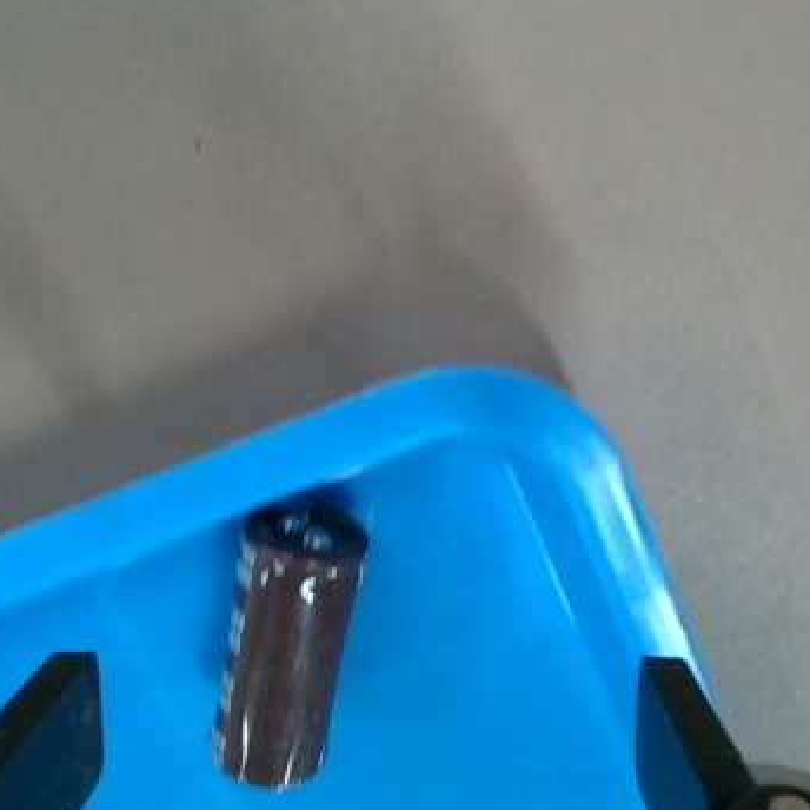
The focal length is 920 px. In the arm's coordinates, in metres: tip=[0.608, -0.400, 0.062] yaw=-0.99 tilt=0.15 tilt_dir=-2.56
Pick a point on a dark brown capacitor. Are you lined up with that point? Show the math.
Dark brown capacitor: pixel (293, 643)
Spot straight below the gripper: (384, 548)
Gap right in the picture ~ -0.020 m
Gap up in the picture ~ -0.011 m
Picture right, in the arm's axes = (cos(yaw), sin(yaw)) = (cos(-0.99), sin(-0.99)) = (0.549, -0.836)
Picture up, in the arm's axes = (-sin(yaw), cos(yaw)) = (0.836, 0.549)
Move = gap right * picture right + gap up * picture up = -0.020 * (0.549, -0.836) + (-0.011) * (0.836, 0.549) = (-0.020, 0.011) m
Goal = tip + move = (0.608, -0.400) + (-0.020, 0.011) = (0.588, -0.389) m
Length of the move = sqrt((-0.020)**2 + 0.011**2) = 0.023 m
Lined up (within 0.02 m)? 0.023 >= 0.02, so no
